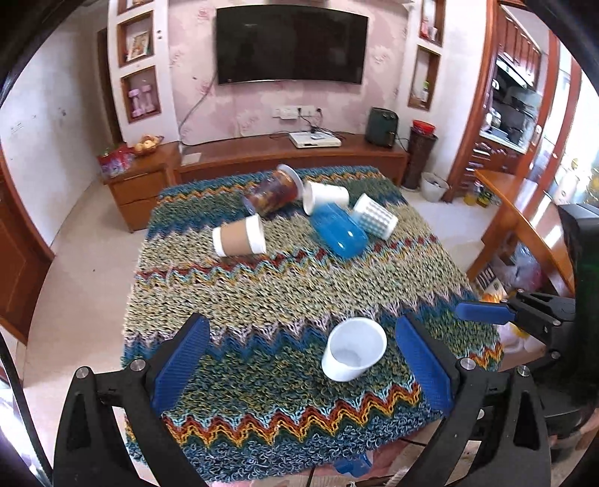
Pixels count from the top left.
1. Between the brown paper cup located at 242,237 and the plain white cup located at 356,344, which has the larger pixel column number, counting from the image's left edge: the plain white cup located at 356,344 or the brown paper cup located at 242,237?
The plain white cup
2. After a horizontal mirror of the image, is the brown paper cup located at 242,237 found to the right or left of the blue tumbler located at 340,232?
Right
